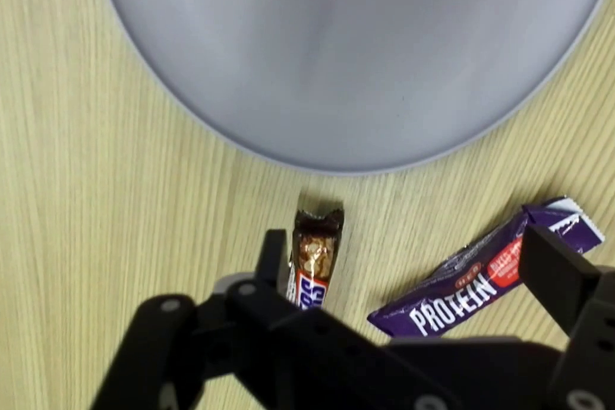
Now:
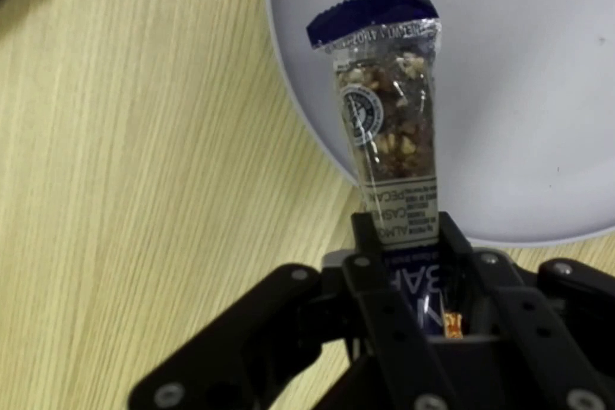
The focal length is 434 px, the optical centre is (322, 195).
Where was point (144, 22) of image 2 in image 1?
[23, 12]
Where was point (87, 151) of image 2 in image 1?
[8, 128]
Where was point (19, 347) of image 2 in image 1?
[2, 289]
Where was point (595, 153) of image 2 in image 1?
[435, 79]
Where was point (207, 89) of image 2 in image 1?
[86, 63]
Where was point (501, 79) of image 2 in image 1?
[333, 20]
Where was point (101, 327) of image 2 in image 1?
[57, 269]
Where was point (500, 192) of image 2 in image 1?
[353, 125]
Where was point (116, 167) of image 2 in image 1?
[34, 138]
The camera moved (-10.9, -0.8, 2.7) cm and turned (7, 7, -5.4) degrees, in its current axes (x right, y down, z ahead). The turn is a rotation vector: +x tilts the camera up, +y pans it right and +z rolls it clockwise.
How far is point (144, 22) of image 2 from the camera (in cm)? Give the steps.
Same point in image 1: (23, 12)
Lens distortion: small
Without the rotation = (23, 12) rotated by (-7, -7, 5.4) degrees = (-27, 27)
Parallax in x = -27 − 144 = -171 px
Pixels from centre = -27 − 322 = -349 px
Depth = (focal length × move right − pixels from centre × move ahead) ÷ parallax = (434 × (-10.9) − (-349) × 2.7) ÷ (-171) = (-4730.6 − (-942.3)) ÷ (-171) = -3788.3 ÷ (-171) = 22.2 cm
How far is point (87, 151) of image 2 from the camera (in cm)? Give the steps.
Same point in image 1: (8, 128)
Lens distortion: small
Without the rotation = (8, 128) rotated by (-7, -7, 5.4) degrees = (-68, 143)
Parallax in x = -68 − 87 = -155 px
Pixels from centre = -68 − 322 = -390 px
Depth = (focal length × move right − pixels from centre × move ahead) ÷ parallax = (434 × (-10.9) − (-390) × 2.7) ÷ (-155) = (-4730.6 − (-1053)) ÷ (-155) = -3677.6 ÷ (-155) = 23.7 cm
